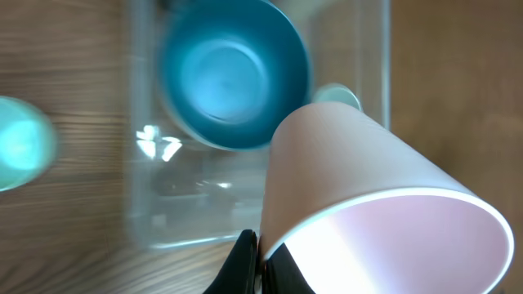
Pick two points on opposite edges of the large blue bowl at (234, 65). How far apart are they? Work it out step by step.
Actual size ~ 16.3 cm
Opposite edges: (161, 75), (310, 75)
Size in the image = 310 - 161 = 149 px
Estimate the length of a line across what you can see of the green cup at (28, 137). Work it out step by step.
Actual size ~ 8.3 cm
Opposite edges: (28, 104), (28, 181)
Size in the image = 181 - 104 = 77 px
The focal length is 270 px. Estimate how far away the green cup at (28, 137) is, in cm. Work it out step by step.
Distance from the camera = focal length * actual size / size in the image = 270 * 8.3 / 77 = 29.1 cm
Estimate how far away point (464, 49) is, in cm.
57.6
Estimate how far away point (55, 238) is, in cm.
29.4
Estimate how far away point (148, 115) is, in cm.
33.0
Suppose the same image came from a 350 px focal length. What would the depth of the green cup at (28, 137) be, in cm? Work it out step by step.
Distance from the camera = focal length * actual size / size in the image = 350 * 8.3 / 77 = 37.7 cm
